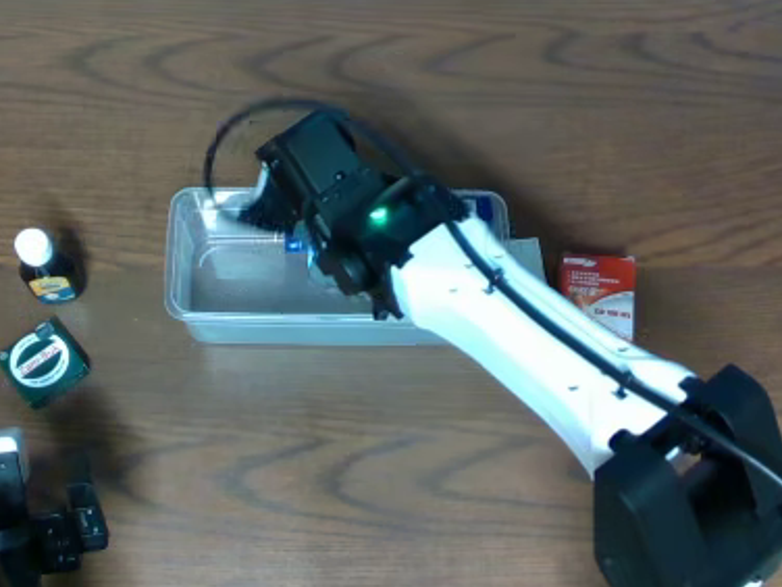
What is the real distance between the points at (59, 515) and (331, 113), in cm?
35.4
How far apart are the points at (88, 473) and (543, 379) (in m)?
0.394
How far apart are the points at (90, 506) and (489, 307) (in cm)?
37.1
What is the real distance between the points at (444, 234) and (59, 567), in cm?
40.4
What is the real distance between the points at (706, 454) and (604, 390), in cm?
8.9
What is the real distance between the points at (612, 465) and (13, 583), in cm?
42.9
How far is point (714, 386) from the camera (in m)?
0.463
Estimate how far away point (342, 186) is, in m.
0.639
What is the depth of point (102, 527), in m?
0.750
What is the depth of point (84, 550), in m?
0.763
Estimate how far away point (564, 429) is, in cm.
50.8
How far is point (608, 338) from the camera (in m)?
0.499
